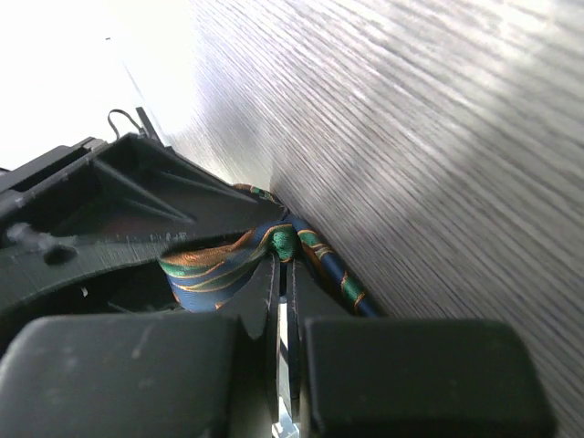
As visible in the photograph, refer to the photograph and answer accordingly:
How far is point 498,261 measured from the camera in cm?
6.4

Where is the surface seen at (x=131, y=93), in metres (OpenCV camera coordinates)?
(-0.257, -0.199, 0.563)

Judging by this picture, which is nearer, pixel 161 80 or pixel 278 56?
pixel 278 56

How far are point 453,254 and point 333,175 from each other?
4.3cm

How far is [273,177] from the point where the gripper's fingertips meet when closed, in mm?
36

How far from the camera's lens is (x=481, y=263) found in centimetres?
6.8

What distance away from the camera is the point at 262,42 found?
0.11m

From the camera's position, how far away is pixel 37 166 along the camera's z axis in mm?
142

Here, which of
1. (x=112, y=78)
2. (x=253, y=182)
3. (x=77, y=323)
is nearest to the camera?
(x=77, y=323)

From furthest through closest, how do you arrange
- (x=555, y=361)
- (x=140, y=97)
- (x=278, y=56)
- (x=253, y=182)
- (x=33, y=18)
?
(x=33, y=18) > (x=140, y=97) > (x=253, y=182) > (x=278, y=56) > (x=555, y=361)

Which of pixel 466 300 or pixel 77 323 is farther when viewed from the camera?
pixel 466 300

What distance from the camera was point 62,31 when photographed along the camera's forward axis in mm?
606

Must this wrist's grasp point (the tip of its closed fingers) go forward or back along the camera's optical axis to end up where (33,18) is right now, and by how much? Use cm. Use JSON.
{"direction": "forward", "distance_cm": 42.5}

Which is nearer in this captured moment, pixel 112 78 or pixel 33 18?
pixel 33 18

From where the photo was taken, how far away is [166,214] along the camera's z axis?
0.463ft

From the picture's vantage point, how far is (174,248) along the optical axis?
13.1 cm

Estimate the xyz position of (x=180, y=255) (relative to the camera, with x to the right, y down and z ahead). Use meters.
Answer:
(-0.042, 0.013, 0.132)

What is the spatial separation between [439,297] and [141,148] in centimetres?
13.9

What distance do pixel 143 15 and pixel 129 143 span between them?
16.2cm

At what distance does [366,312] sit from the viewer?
110 millimetres

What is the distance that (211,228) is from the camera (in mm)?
135

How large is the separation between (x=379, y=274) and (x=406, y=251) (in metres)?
0.02

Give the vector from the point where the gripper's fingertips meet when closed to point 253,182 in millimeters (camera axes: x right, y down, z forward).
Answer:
(-17, -36, 30)

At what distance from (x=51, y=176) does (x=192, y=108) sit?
12.4cm

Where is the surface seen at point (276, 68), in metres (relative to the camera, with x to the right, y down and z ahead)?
(-0.005, -0.046, 0.110)

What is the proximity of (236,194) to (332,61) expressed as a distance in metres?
0.08

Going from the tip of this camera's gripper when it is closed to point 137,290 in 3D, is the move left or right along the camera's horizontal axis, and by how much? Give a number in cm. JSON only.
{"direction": "left", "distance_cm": 6.8}
